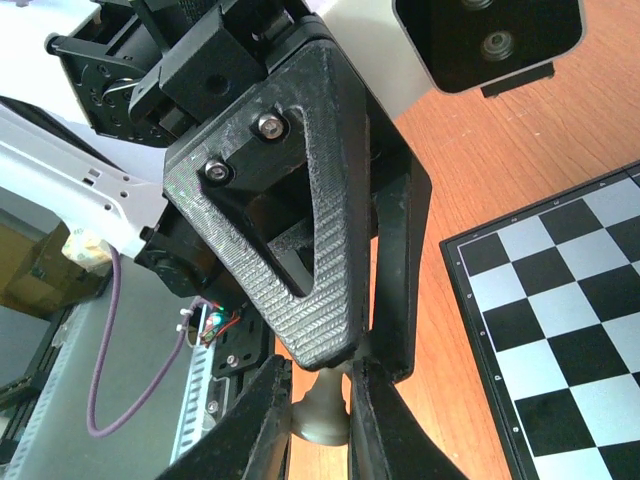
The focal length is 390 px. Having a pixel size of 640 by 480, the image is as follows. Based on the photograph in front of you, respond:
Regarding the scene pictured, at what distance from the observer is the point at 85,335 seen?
685 millimetres

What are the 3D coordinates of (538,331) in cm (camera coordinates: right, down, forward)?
(14.2, 6.0, 25.1)

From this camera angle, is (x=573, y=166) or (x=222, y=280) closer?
(x=573, y=166)

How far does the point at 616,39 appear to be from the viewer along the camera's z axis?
37.4 cm

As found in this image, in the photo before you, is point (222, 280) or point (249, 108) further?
point (222, 280)

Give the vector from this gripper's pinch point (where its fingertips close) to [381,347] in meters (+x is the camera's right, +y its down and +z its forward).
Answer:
(0.015, -0.004, 0.007)

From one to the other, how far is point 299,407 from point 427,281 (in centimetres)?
27.1

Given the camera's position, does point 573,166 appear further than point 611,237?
Yes

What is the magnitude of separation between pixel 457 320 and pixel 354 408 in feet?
0.843

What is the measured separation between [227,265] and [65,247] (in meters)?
0.875

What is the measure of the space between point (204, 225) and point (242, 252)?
1.7cm

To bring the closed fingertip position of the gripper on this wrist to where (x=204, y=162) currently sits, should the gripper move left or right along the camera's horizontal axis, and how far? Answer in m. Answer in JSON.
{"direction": "left", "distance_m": 0.035}

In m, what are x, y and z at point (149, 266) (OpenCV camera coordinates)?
(-0.167, 0.028, 0.383)

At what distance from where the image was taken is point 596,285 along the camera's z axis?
0.247 metres

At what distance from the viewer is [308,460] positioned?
311 mm

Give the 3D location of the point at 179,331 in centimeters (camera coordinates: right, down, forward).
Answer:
(-17.8, 11.9, 49.6)

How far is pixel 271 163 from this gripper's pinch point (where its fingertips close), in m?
0.060

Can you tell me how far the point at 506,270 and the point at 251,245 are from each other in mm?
244

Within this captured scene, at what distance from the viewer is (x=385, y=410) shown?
6.4 centimetres

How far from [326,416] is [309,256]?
0.063 meters

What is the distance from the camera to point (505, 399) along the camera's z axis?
24.0cm

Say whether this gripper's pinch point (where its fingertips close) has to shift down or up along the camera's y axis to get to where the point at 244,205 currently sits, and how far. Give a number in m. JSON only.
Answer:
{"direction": "up", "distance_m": 0.043}

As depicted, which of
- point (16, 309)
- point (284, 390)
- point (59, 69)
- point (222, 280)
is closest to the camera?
point (284, 390)

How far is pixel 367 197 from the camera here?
97 millimetres

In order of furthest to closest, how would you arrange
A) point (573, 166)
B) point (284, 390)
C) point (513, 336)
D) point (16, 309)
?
1. point (16, 309)
2. point (573, 166)
3. point (513, 336)
4. point (284, 390)

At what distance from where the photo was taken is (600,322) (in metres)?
0.235

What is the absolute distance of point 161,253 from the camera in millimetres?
360
